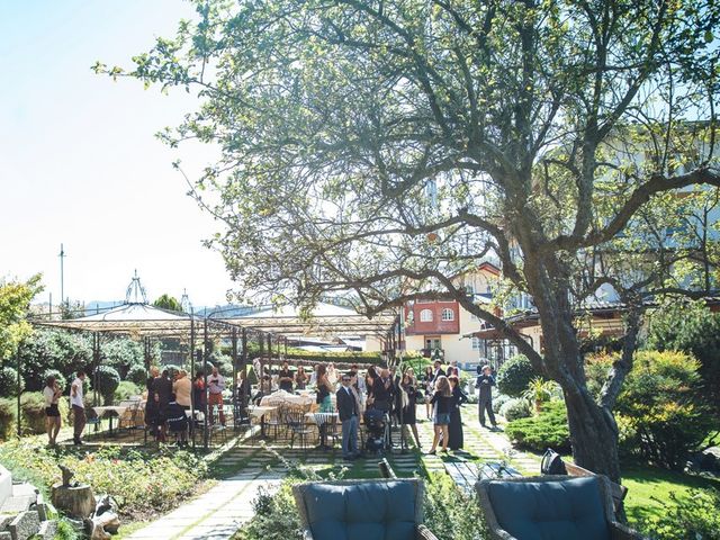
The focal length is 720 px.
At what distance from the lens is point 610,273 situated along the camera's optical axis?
11172 mm

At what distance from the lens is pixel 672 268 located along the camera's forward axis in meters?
13.1

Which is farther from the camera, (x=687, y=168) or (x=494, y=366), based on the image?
(x=494, y=366)

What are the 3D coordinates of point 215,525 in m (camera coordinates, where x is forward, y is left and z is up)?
(7.65, 1.54, -2.73)

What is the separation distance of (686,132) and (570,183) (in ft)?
5.62

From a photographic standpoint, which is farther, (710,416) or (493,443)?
(493,443)

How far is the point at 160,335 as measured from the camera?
2192 centimetres

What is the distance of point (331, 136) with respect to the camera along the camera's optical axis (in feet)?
23.9

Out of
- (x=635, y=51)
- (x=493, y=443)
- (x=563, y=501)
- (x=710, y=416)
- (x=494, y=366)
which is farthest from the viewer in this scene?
(x=494, y=366)

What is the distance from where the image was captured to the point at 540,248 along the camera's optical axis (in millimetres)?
7688

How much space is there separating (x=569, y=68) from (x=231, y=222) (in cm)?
443

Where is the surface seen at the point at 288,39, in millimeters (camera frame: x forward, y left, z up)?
(7098, 707, 2277)

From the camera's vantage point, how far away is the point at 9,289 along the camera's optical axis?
1384 centimetres

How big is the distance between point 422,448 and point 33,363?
428 inches

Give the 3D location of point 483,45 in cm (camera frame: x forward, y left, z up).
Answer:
(705, -121, 221)

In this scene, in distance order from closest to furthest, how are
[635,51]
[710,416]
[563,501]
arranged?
[563,501]
[635,51]
[710,416]

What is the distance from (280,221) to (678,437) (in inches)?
291

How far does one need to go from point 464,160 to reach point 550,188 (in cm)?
196

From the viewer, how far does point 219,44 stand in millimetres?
6477

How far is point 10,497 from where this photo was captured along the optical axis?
6.15 metres

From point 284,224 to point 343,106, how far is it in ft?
6.60

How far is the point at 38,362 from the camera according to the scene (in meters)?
19.0

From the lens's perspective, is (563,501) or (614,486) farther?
(614,486)
